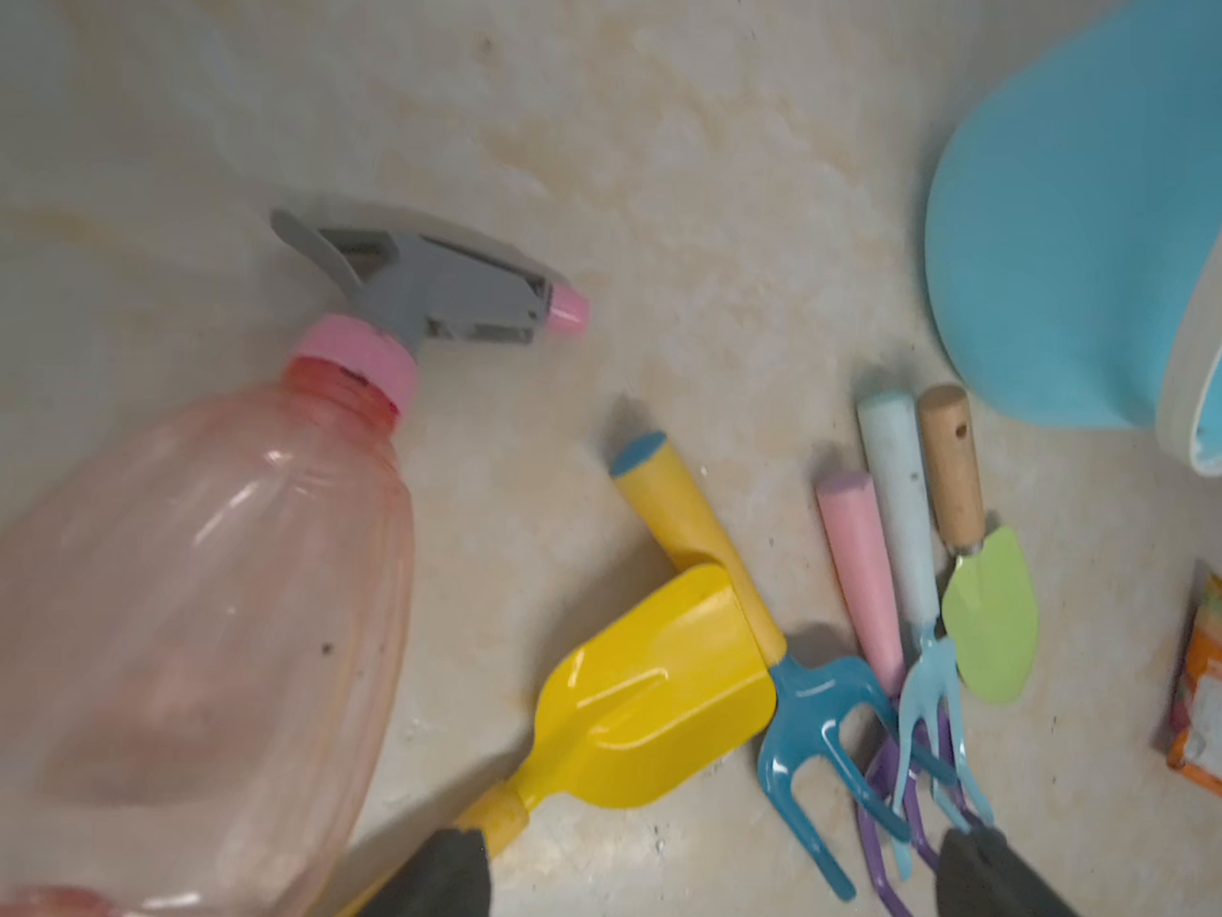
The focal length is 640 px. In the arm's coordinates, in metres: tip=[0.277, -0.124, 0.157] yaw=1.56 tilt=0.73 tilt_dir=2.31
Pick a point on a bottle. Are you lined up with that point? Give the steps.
Bottle: at (76, 800)
Where the gripper would land if lowered straight down: (462, 644)
Offset right in the image ≈ -0.081 m
Offset up in the image ≈ 0.001 m
Image right, in the arm's axes = (cos(yaw), sin(yaw)) = (cos(1.56), sin(1.56)) = (0.011, 1.000)
Image up, in the arm's axes = (-sin(yaw), cos(yaw)) = (-1.000, 0.011)
Move = offset right × image right + offset up × image up = -0.081 × (0.011, 1.000) + 0.001 × (-1.000, 0.011) = (-0.002, -0.081) m
New position = tip + move = (0.277, -0.124) + (-0.002, -0.081) = (0.275, -0.205) m
Distance to move = √((-0.002)² + (-0.081)²) = 0.081 m
Lined up (within 0.02 m)? 0.081 ≥ 0.02, so no
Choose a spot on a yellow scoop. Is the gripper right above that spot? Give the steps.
Yellow scoop: at (656, 697)
Where the gripper would land if lowered straight down: (462, 644)
Offset right in the image ≈ 0.066 m
Offset up in the image ≈ -0.023 m
Image right, in the arm's axes = (cos(yaw), sin(yaw)) = (cos(1.56), sin(1.56)) = (0.011, 1.000)
Image up, in the arm's axes = (-sin(yaw), cos(yaw)) = (-1.000, 0.011)
Move = offset right × image right + offset up × image up = 0.066 × (0.011, 1.000) + (-0.023) × (-1.000, 0.011) = (0.024, 0.066) m
New position = tip + move = (0.277, -0.124) + (0.024, 0.066) = (0.301, -0.058) m
Distance to move = √(0.024² + 0.066²) = 0.070 m
Lined up (within 0.02 m)? 0.070 ≥ 0.02, so no
